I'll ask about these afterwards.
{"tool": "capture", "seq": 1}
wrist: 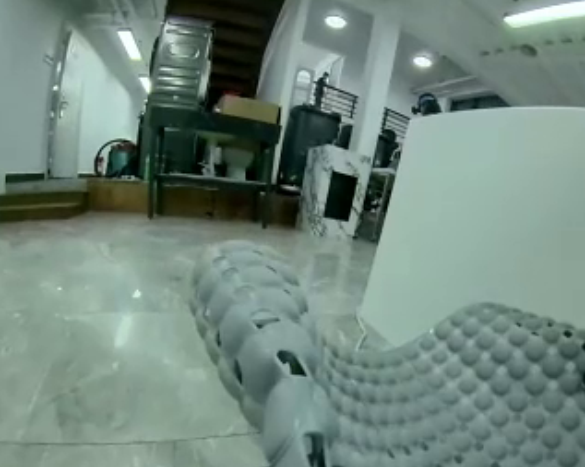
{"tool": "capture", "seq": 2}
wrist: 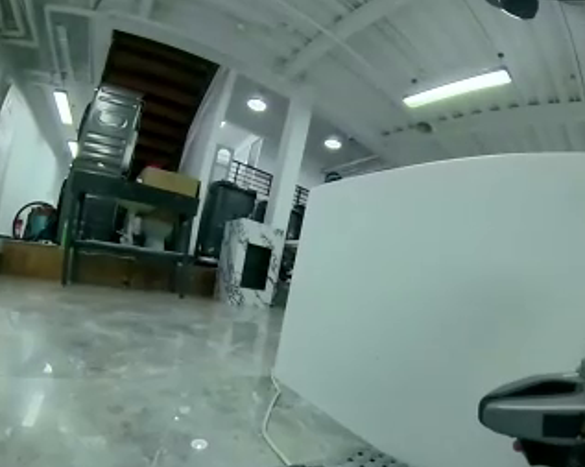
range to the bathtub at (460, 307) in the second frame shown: 15.5 inches
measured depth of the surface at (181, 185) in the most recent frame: 105.5 inches
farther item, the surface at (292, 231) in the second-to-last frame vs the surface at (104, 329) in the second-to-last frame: the surface at (292, 231) in the second-to-last frame
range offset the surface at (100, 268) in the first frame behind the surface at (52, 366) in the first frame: 20.1 inches
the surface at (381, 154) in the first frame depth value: 133.2 inches
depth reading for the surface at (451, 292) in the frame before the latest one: 20.1 inches
